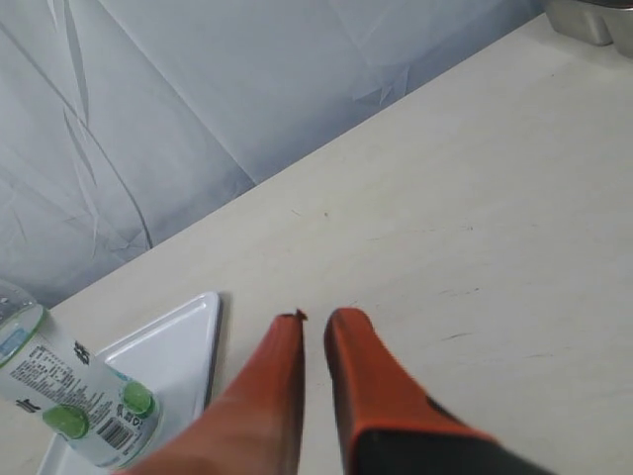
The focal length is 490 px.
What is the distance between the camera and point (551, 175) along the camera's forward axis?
0.381 m

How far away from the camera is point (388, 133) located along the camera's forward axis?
588 mm

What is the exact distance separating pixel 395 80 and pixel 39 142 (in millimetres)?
495

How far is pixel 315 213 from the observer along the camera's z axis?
544 millimetres

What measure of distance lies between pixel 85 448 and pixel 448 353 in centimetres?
29.2

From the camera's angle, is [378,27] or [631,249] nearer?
[631,249]

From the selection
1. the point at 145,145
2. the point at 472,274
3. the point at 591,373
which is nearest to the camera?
the point at 591,373

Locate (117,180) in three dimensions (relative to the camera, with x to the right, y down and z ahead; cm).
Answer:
(-28.9, -5.5, 71.6)

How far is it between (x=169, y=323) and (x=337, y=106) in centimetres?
36.4

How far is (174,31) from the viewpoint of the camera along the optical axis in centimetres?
61.2

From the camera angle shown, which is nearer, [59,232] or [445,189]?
[445,189]

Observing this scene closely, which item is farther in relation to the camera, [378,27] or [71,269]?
[71,269]

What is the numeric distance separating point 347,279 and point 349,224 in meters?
0.078

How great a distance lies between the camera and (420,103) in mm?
596

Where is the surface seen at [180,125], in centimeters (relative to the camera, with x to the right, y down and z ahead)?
(-18.8, -12.9, 68.0)

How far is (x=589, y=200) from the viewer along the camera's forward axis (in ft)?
1.123

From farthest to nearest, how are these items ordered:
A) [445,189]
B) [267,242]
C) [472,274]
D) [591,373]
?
[267,242] > [445,189] > [472,274] > [591,373]

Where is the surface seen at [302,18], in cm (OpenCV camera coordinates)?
(-1.7, -25.1, 61.7)

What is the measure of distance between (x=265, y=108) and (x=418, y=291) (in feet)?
1.312

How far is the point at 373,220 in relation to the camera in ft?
1.547

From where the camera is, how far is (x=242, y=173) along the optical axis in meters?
0.729

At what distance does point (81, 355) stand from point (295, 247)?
0.221 meters

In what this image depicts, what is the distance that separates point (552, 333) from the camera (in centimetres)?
28.6
